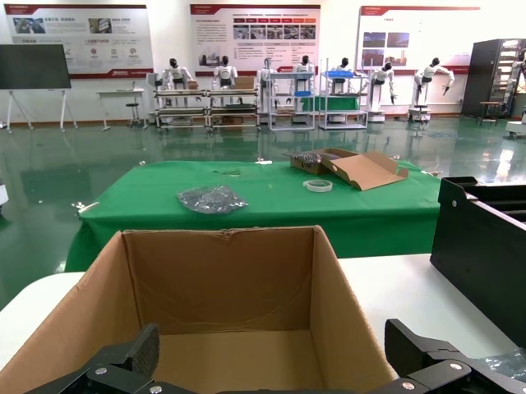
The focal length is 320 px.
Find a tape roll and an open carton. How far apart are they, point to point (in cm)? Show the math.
Tape roll: pixel (318, 185), depth ≈ 109.3 cm
Open carton: pixel (362, 168), depth ≈ 117.6 cm
Gap in the image plane ≈ 18.6 cm
Depth gap = 117.6 - 109.3 = 8.3 cm
Distance = sqrt(gap in the image plane^2 + depth gap^2) = sqrt(18.6^2 + 8.3^2) = 20.4 cm
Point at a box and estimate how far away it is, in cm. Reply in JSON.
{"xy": [223, 280], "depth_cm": 40.9}
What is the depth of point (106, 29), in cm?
668.6
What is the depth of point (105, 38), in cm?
673.6
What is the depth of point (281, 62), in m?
7.265
